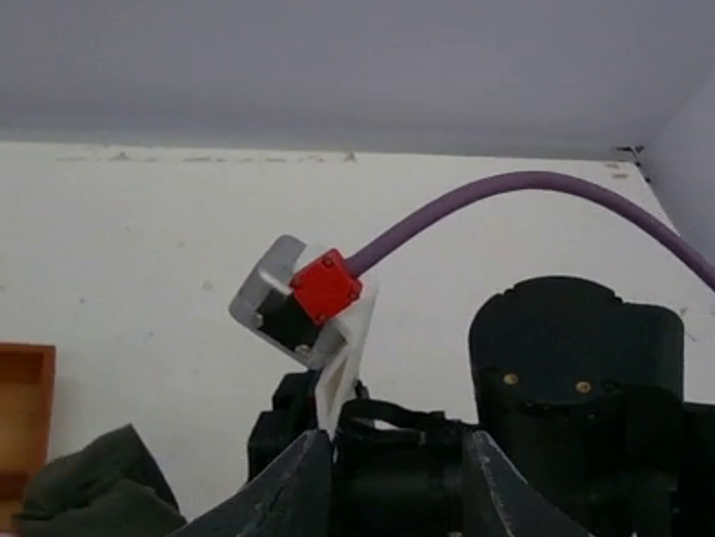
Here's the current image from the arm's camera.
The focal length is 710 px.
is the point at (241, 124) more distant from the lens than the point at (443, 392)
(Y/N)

Y

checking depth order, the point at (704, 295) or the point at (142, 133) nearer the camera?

The point at (142, 133)

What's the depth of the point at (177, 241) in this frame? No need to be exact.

Approximately 651 millimeters

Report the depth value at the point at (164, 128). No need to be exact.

Approximately 717 millimeters

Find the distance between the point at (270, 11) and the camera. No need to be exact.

Approximately 644 millimeters

